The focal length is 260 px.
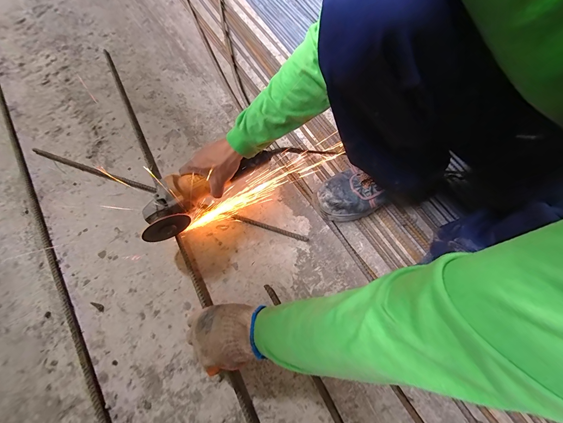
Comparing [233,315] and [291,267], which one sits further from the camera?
[291,267]

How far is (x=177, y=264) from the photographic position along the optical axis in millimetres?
528

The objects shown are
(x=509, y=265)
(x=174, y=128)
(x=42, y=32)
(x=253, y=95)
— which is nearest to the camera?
(x=509, y=265)

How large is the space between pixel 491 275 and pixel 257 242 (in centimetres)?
44.5

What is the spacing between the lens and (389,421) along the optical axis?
0.43 m

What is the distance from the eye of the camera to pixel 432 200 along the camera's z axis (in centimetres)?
59.7

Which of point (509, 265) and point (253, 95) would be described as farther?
point (253, 95)

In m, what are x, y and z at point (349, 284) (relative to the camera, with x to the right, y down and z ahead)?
(0.134, 0.143, 0.519)

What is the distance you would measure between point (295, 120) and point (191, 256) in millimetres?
333

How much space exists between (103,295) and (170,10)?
0.94 m

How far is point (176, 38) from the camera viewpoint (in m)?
0.84

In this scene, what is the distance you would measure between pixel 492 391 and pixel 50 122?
94.4 cm

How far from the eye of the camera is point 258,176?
1.869 ft

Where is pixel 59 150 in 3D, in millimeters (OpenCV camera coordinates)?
(-538, -148, 638)

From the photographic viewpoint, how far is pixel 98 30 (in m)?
0.85

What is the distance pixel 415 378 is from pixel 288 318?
0.467 ft

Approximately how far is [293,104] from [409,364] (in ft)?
1.22

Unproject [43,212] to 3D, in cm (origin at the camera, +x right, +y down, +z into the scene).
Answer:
(-51.0, 0.2, 56.3)

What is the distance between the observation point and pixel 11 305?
483mm

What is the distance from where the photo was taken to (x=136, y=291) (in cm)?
50.0

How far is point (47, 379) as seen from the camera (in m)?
0.43

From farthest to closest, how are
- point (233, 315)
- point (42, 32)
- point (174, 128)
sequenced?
point (42, 32), point (174, 128), point (233, 315)

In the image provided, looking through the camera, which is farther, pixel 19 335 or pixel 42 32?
pixel 42 32
